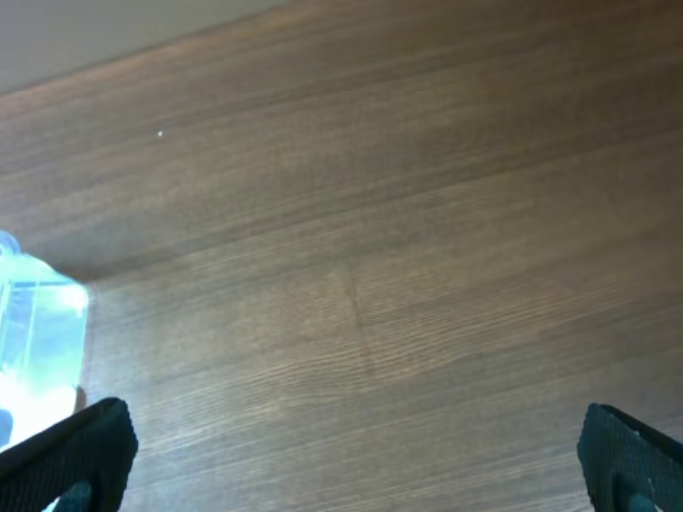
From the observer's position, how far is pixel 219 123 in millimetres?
439

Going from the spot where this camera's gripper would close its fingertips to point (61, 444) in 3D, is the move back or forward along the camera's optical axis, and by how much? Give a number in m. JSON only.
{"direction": "back", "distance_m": 0.021}

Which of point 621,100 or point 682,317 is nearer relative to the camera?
point 682,317

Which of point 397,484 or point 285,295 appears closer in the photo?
point 397,484

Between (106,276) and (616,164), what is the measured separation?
44.8 centimetres

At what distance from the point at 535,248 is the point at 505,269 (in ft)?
0.102

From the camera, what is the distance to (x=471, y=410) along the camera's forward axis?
336mm

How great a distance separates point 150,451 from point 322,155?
27.8 centimetres

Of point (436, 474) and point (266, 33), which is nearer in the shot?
point (436, 474)

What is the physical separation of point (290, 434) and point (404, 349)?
0.349 ft

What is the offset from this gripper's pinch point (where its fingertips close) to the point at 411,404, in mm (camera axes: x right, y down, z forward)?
(50, 76, 247)

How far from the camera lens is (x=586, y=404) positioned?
12.94 inches

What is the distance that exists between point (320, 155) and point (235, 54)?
0.489 feet

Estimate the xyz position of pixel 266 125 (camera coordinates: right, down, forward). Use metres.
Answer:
(-0.069, -0.122, 0.432)

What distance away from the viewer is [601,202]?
375 mm

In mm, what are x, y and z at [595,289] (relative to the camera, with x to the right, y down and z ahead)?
(199, 26, 354)

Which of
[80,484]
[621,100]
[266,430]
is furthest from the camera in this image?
[621,100]

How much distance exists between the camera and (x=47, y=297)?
0.396 m

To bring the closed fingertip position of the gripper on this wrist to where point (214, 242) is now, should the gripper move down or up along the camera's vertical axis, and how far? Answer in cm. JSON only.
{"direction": "up", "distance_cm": 4.6}

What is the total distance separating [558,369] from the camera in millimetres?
339

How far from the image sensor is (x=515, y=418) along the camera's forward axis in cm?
33.1

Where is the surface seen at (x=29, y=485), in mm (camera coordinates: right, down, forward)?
(-45, 33, 67)

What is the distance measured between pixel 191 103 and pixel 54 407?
291mm

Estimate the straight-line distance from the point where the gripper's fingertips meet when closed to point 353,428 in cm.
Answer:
26.4

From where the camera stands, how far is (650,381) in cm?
32.9

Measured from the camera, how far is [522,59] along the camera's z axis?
1.405 ft

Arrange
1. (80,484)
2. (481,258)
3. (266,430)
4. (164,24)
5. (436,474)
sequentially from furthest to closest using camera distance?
(164,24)
(481,258)
(266,430)
(436,474)
(80,484)
